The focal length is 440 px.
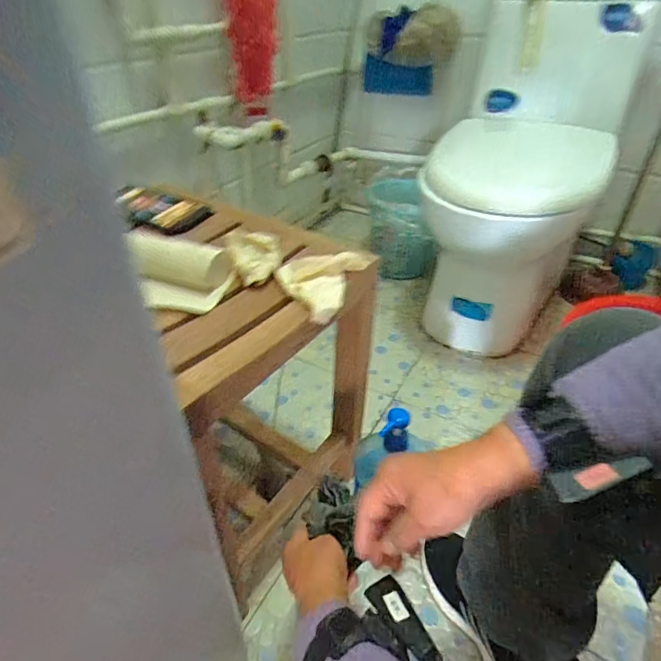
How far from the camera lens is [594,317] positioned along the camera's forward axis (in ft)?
1.407

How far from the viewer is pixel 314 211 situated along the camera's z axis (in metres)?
1.574

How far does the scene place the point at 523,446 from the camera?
1.083 ft

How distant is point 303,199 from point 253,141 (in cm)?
46.7

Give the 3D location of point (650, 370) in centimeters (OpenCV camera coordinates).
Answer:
(23.8, 3.0, 32.5)

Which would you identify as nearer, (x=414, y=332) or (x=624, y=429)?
(x=624, y=429)

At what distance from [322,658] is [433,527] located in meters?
0.129

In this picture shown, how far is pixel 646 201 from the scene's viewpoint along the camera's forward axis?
3.854 ft

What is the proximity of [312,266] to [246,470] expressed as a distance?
35.7 centimetres

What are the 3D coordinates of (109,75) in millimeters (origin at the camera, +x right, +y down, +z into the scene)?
(-416, -480, 823)

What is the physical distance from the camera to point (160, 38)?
824 millimetres

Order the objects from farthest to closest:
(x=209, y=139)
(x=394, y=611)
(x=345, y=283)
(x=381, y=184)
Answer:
1. (x=381, y=184)
2. (x=209, y=139)
3. (x=345, y=283)
4. (x=394, y=611)

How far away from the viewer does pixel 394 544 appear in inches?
14.07

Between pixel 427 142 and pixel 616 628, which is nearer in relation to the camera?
pixel 616 628

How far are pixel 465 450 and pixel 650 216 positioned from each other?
126.3 cm

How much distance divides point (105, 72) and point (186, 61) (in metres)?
0.153

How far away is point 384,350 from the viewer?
3.501 feet

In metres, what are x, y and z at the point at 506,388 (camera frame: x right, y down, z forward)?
(0.390, 0.128, 0.966)

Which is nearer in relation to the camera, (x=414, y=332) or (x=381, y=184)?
(x=414, y=332)

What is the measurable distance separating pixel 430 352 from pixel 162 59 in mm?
840

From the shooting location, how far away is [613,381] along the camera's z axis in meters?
0.335

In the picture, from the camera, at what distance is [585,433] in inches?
12.73

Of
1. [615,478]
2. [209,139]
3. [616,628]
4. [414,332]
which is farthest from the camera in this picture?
[414,332]
